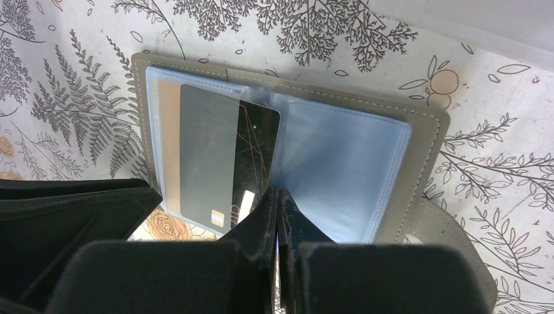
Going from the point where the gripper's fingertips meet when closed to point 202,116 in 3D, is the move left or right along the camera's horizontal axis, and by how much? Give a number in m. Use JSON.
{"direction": "left", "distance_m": 0.041}

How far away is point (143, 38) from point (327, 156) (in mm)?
118

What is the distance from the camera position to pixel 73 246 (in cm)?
14.8

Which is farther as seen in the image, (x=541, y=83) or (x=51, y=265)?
(x=51, y=265)

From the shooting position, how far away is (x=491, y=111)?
109 millimetres

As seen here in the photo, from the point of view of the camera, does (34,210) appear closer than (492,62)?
No

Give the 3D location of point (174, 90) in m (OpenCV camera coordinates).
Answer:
(-0.058, -0.038, 0.154)

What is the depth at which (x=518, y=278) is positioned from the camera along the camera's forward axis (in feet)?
0.42

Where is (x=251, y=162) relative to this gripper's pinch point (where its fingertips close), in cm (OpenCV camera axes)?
(-1.4, -1.7, 0.2)

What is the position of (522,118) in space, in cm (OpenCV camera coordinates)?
(9.2, -1.6, 10.6)

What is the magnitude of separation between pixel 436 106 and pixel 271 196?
3.14 inches

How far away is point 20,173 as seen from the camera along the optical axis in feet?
0.83

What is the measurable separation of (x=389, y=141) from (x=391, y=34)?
0.04 meters

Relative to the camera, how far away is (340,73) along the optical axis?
12.4 cm

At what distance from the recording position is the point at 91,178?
0.713 ft

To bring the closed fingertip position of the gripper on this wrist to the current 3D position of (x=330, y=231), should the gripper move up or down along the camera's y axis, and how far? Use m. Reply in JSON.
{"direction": "down", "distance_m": 0.020}

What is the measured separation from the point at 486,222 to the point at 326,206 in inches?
2.81

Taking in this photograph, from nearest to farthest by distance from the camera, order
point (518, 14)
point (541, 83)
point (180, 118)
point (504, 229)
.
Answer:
point (518, 14) < point (541, 83) < point (504, 229) < point (180, 118)

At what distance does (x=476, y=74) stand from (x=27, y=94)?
0.28 m

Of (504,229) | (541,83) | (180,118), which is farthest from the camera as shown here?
(180,118)

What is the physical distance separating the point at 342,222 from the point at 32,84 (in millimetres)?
233

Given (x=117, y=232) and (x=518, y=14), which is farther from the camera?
(x=117, y=232)

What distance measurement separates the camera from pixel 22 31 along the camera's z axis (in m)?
0.18

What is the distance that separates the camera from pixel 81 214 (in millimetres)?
148

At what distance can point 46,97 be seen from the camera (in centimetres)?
20.0

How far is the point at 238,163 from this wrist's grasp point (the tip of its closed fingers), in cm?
2.8

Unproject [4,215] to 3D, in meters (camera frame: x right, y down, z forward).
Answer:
(-0.121, 0.024, 0.123)
